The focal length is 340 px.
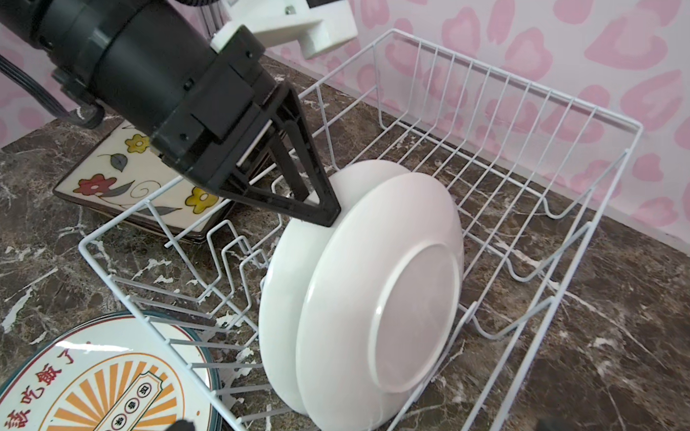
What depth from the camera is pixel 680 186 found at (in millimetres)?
394

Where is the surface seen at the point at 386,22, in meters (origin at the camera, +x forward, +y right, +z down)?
(0.533, 0.064, -0.268)

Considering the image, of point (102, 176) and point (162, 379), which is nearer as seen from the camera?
point (162, 379)

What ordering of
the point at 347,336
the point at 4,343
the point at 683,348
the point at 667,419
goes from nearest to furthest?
the point at 347,336 < the point at 667,419 < the point at 683,348 < the point at 4,343

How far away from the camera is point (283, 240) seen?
0.704 ft

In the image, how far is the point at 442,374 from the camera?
0.33 metres

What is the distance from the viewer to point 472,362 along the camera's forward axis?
329mm

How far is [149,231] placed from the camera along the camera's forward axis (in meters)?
0.42

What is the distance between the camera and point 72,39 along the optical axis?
155 mm

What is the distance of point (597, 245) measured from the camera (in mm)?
405

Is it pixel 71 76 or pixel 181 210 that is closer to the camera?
pixel 71 76

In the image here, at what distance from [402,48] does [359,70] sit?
0.10 meters

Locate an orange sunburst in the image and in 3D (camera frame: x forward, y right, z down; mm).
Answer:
(88,411), at (311, -230, 166)

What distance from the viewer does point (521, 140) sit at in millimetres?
488

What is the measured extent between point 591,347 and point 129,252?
0.53 metres

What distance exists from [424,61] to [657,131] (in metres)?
0.31

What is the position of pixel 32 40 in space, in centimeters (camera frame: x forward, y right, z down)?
(15.9, -13.2, -6.9)

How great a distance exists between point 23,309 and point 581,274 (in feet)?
2.07
